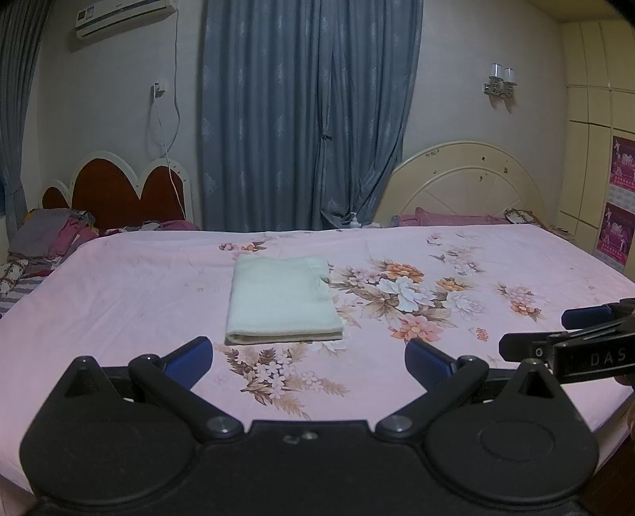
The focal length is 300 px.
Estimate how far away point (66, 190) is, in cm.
157.8
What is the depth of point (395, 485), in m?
0.042
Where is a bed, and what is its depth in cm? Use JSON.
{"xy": [119, 302], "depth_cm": 49.5}
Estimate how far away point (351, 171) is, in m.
1.813
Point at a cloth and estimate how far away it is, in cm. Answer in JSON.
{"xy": [283, 300], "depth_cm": 51.9}
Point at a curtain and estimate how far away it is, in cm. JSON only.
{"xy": [310, 111], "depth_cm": 161.0}
